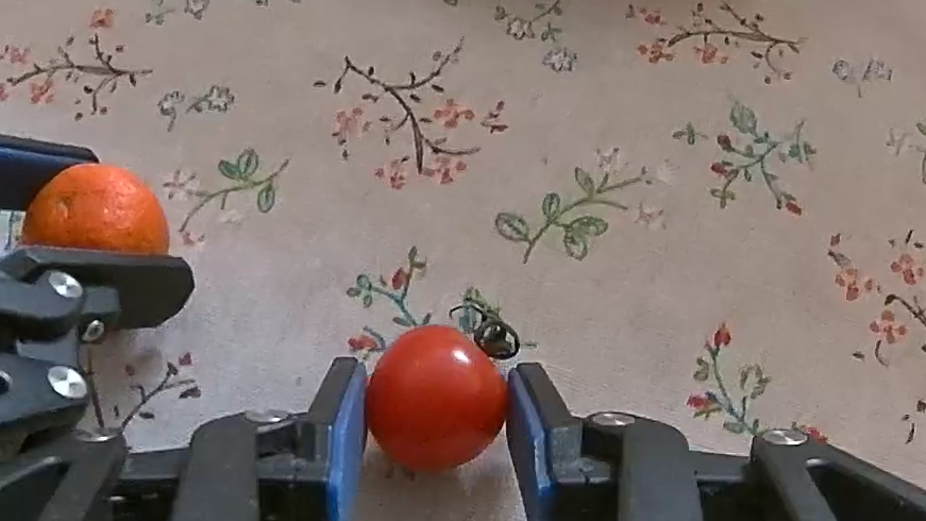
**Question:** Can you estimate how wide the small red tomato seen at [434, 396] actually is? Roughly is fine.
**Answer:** 1 inch.

